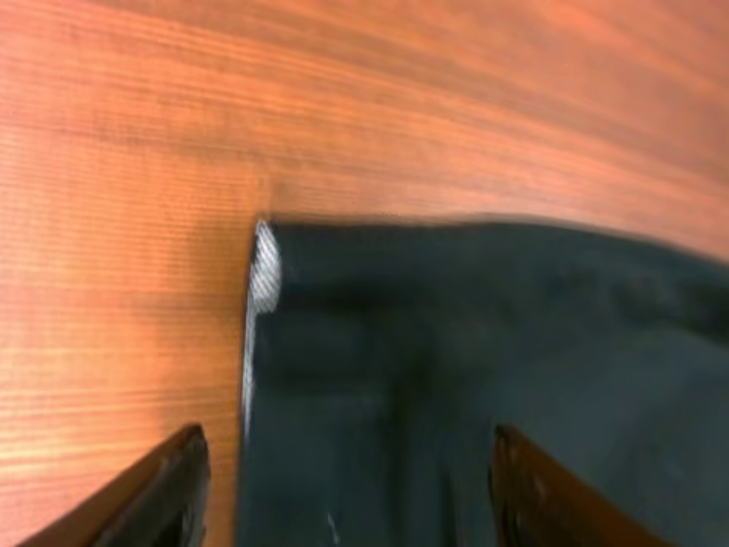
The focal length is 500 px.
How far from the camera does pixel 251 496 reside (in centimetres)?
16.3

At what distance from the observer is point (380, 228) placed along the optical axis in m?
0.189

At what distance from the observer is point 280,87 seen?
0.557 feet

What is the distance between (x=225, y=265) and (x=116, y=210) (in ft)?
0.119

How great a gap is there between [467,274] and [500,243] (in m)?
0.023

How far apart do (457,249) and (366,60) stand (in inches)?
3.28

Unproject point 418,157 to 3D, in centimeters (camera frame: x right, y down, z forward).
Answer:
(2.1, -4.7, 19.9)

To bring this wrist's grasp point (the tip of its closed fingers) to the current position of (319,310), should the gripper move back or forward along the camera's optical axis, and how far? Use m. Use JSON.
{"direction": "forward", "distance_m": 0.083}

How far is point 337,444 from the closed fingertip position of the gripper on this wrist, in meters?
0.091

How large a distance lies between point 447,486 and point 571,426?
81 mm

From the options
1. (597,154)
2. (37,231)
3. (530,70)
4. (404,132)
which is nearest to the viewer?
(37,231)

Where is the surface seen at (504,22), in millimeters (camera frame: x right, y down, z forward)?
(63, -113, 223)

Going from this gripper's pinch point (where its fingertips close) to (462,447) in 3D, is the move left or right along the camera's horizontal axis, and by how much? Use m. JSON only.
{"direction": "right", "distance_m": 0.045}

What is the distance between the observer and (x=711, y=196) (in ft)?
1.016

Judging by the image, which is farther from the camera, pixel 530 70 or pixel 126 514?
pixel 530 70

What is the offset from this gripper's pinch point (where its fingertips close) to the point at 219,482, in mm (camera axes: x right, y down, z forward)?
(-44, 34, 63)

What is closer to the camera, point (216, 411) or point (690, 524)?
point (216, 411)

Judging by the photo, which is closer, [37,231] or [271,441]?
[37,231]

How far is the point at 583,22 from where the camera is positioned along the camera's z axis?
9.86 inches

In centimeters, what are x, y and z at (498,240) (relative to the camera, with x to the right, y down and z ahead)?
(5.9, -1.4, 21.9)

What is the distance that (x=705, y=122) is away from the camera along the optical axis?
0.307m

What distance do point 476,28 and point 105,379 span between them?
0.199 m

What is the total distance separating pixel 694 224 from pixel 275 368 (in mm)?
273

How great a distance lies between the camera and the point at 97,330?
0.141 meters

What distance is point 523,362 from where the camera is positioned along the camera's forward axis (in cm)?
23.0

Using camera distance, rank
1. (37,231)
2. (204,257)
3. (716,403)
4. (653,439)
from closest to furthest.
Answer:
(37,231) < (204,257) < (653,439) < (716,403)

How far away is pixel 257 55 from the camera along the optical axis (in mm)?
166
